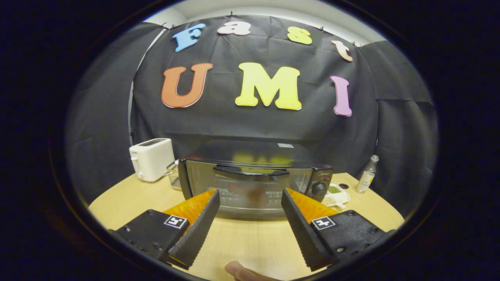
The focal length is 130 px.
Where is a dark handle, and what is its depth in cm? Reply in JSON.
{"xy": [231, 172], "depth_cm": 21.9}
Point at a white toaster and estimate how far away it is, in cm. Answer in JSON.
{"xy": [151, 153], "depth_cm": 38.7}
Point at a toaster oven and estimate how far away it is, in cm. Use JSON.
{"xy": [249, 168], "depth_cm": 23.4}
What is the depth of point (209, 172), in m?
0.24
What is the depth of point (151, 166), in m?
0.39
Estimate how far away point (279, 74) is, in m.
0.59
